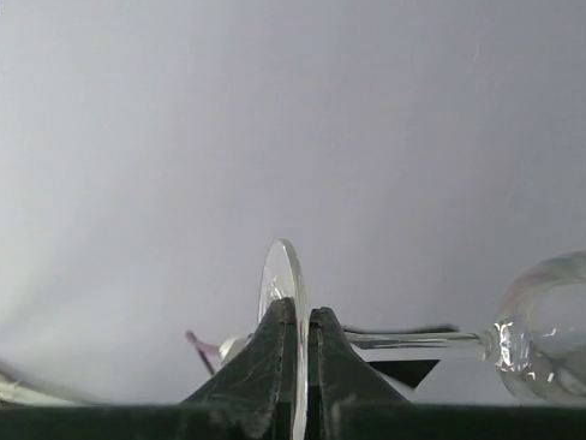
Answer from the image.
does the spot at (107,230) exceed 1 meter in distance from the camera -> No.
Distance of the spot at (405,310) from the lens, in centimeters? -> 80.1 centimeters.
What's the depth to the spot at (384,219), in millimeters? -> 765 millimeters.
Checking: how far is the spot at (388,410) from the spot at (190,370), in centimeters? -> 87.0 centimeters.
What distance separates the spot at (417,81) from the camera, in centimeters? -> 71.1 centimeters.
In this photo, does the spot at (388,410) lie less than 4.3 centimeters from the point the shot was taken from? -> Yes.
